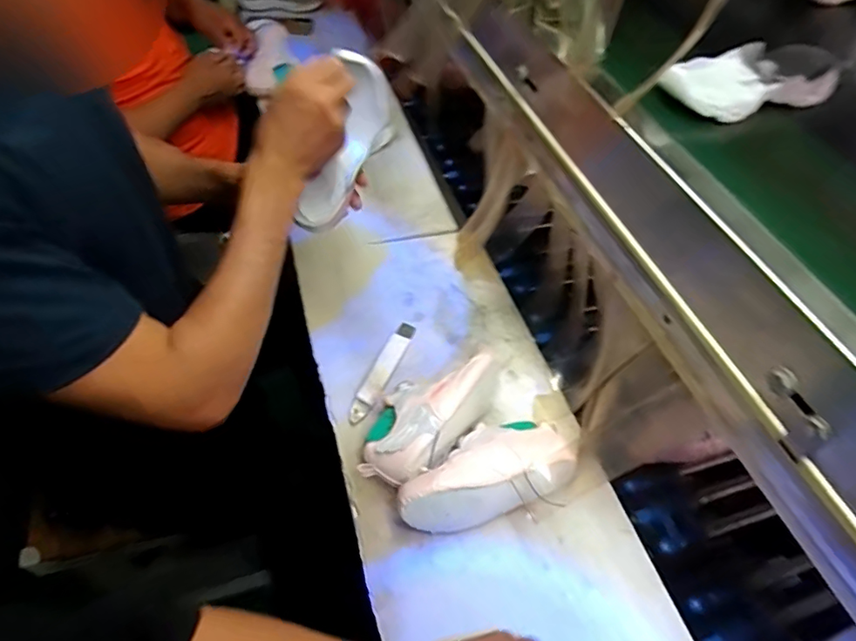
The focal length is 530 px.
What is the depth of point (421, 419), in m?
0.580
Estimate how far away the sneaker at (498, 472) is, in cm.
57.2
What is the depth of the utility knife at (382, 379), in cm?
68.2
